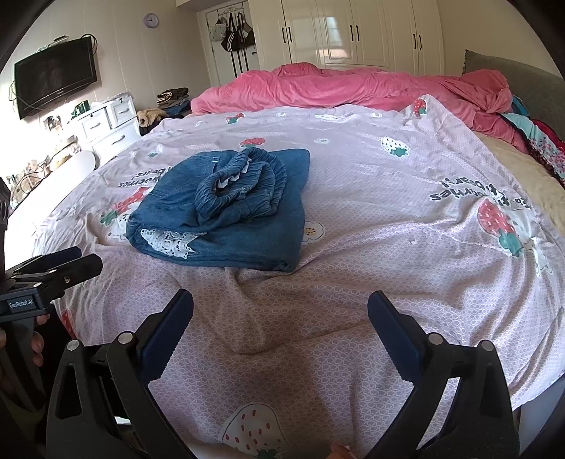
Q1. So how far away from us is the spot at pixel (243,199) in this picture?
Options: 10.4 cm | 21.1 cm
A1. 21.1 cm

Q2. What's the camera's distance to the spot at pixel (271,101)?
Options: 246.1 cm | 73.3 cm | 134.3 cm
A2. 73.3 cm

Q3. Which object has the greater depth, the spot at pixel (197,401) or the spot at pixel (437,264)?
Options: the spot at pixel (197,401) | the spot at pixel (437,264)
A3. the spot at pixel (437,264)

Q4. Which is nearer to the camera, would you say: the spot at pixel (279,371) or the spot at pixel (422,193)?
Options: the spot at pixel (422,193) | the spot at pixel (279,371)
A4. the spot at pixel (279,371)

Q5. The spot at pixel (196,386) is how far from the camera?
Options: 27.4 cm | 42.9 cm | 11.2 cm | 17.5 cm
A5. 11.2 cm

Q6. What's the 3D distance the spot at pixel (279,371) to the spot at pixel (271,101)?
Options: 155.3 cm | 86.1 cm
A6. 86.1 cm

